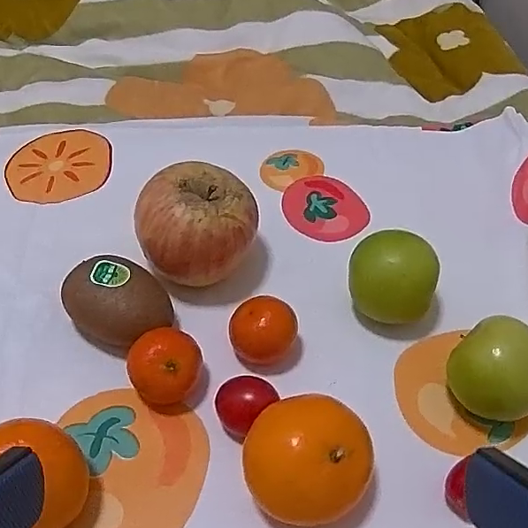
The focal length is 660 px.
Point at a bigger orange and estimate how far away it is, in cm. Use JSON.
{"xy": [309, 457], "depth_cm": 27.7}
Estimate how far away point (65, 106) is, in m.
0.79
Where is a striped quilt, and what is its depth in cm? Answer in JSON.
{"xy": [314, 6], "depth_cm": 89.2}
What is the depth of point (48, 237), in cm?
41.9
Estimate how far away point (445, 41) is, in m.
0.89
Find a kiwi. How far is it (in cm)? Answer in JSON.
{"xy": [112, 298], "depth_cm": 34.7}
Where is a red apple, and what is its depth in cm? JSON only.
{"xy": [195, 218], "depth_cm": 35.1}
